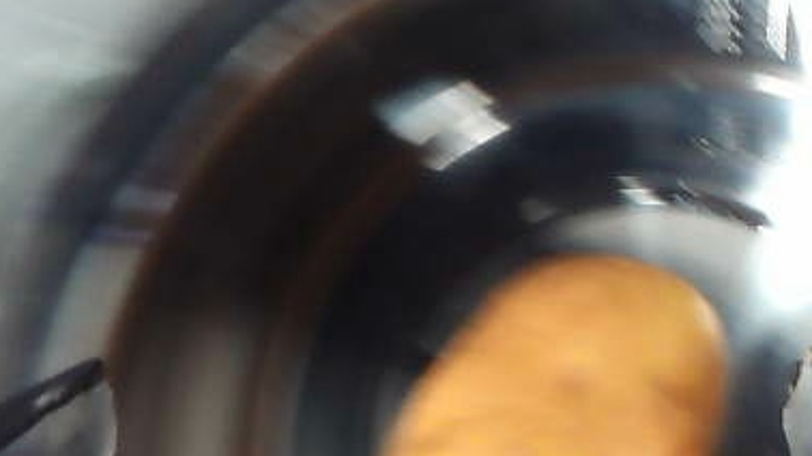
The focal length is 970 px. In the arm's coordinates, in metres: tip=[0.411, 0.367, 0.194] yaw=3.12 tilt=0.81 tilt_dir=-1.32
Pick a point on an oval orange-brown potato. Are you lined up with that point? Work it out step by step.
Oval orange-brown potato: at (548, 448)
Spot straight below the gripper: (530, 450)
Error right in the picture ~ 0.003 m
Error up in the picture ~ 0.000 m
Picture right, in the arm's axes = (cos(yaw), sin(yaw)) = (cos(3.12), sin(3.12)) = (-1.000, 0.022)
Picture up, in the arm's axes = (-sin(yaw), cos(yaw)) = (-0.022, -1.000)
Move = error right * picture right + error up * picture up = 0.003 * (-1.000, 0.022) + 0.000 * (-0.022, -1.000) = (-0.003, 0.000) m
New position = tip + move = (0.411, 0.367) + (-0.003, 0.000) = (0.408, 0.367) m
Distance to move = sqrt((-0.003)**2 + 0.000**2) = 0.003 m
Lined up (within 0.02 m)? 0.003 < 0.02, so yes
